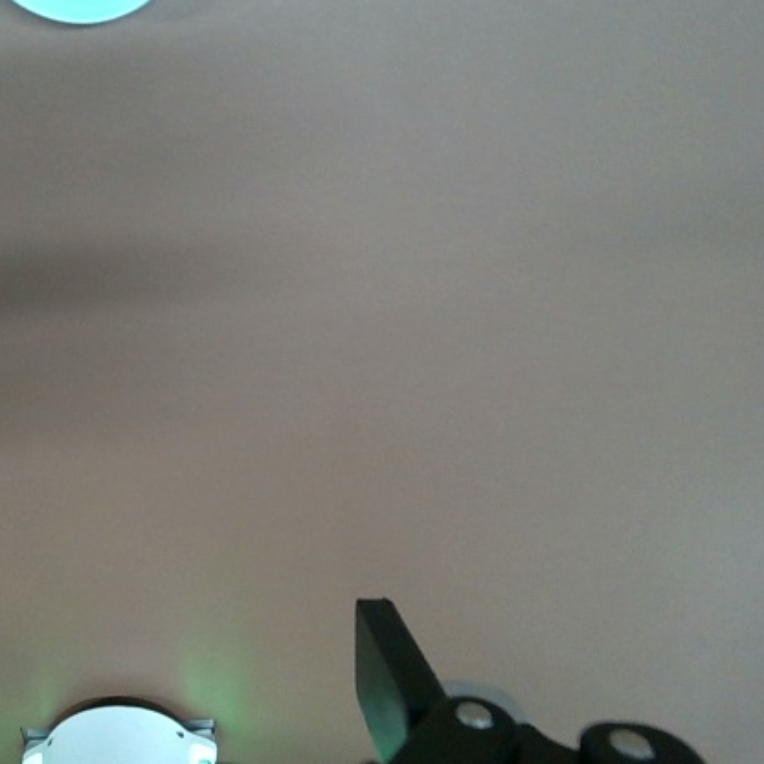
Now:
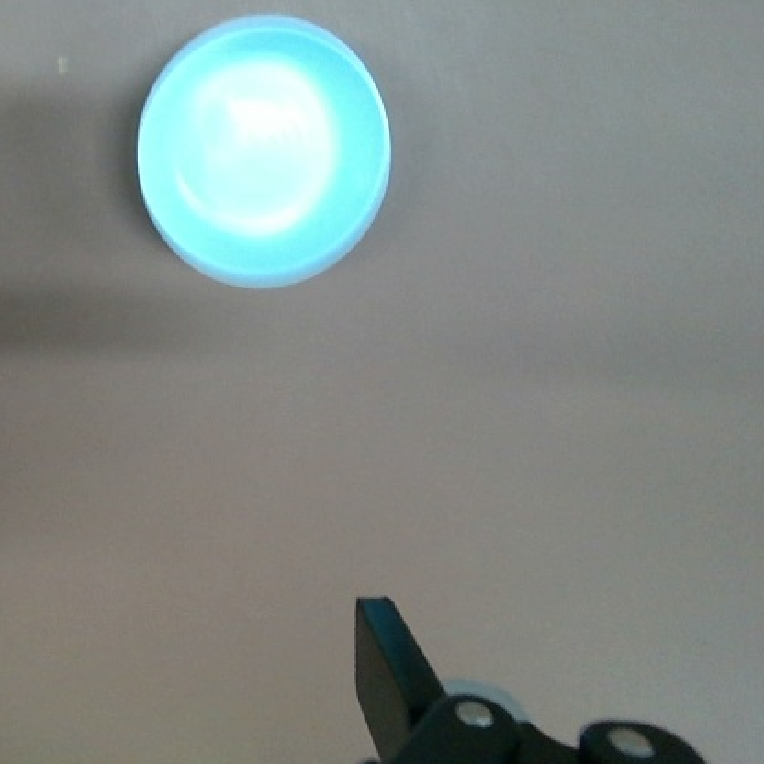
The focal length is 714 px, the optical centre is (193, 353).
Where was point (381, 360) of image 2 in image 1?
[259, 106]
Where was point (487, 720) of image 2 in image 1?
on the gripper
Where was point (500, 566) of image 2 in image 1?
[418, 311]
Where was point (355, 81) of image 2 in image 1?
out of view
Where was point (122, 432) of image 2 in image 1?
[23, 212]
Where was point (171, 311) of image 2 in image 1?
[44, 80]
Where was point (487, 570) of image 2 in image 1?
[406, 316]
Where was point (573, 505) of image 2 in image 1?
[482, 239]
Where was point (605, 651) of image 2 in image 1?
[537, 388]
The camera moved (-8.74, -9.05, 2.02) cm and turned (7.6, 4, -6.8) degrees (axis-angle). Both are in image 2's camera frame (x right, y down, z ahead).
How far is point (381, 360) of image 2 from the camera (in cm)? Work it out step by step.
Match in image 1: (259, 106)
Lens distortion: small
Corrected for the turn = (259, 106) rotated by (-7.6, -4, 6.8) degrees = (230, 215)
Parallax in x = 230 - 381 = -151 px
Pixels from centre = 230 - 193 = 37 px
Depth = (focal length * move right - pixels from centre * move ahead) / parallax = (714 * (-8.74) - 37 * 2.02) / (-151) = (-6240.36 - 74.74) / (-151) = -6315.1 / (-151) = 41.8 cm
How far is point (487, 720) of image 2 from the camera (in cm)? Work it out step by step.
Match in image 1: it moves with the camera, so can't triangulate
Depth ~ 10.1 cm
